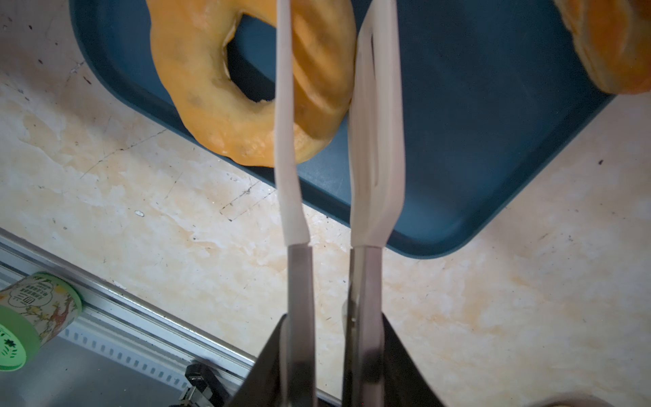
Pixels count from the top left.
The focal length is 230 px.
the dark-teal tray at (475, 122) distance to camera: 133 millimetres
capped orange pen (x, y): can't see any capped orange pen
